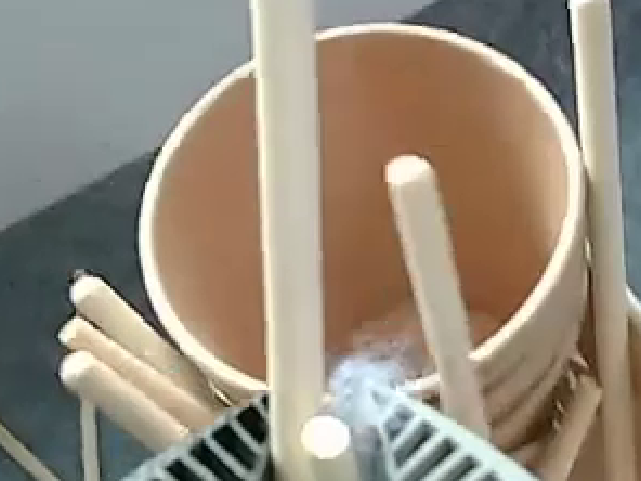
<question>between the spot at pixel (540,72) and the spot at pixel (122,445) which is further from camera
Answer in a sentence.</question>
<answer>The spot at pixel (540,72) is deeper.</answer>
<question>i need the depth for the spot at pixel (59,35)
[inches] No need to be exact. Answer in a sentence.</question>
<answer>Its depth is about 16 in.</answer>
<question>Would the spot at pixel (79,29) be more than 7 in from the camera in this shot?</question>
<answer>yes</answer>
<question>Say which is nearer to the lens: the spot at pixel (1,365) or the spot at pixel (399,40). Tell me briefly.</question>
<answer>Looks like the spot at pixel (399,40).</answer>
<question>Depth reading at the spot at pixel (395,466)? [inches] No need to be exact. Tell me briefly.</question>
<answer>About 4 in.</answer>
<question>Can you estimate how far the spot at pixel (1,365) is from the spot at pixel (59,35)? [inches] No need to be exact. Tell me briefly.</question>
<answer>5 in</answer>
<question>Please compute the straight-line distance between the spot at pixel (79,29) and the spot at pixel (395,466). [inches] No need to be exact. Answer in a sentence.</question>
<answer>My estimate is 13 in.</answer>
